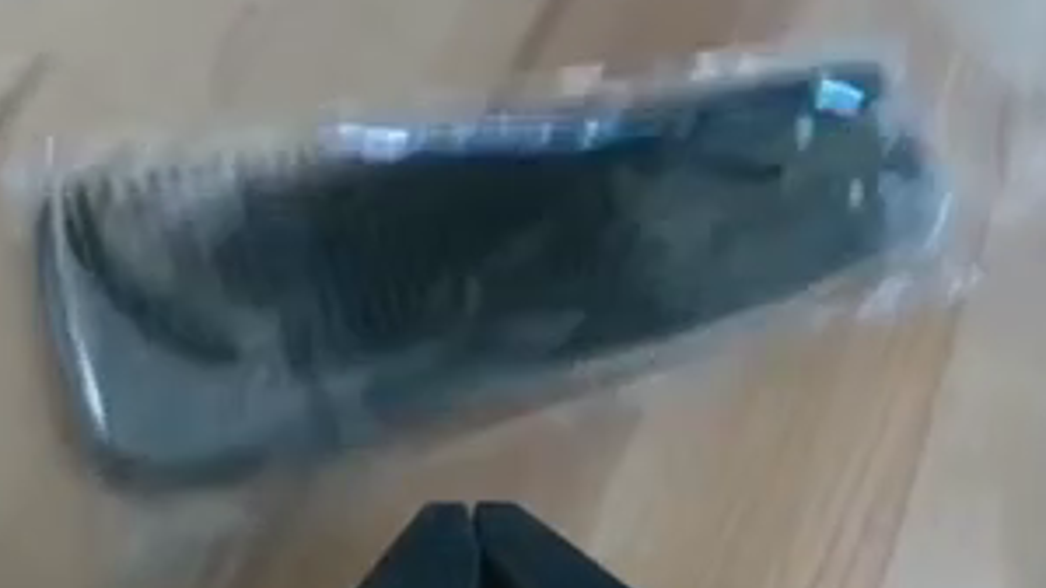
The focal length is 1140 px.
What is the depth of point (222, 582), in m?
0.107
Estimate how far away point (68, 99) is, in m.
0.109
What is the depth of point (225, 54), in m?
0.118
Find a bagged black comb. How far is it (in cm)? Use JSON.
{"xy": [323, 292], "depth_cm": 11.6}
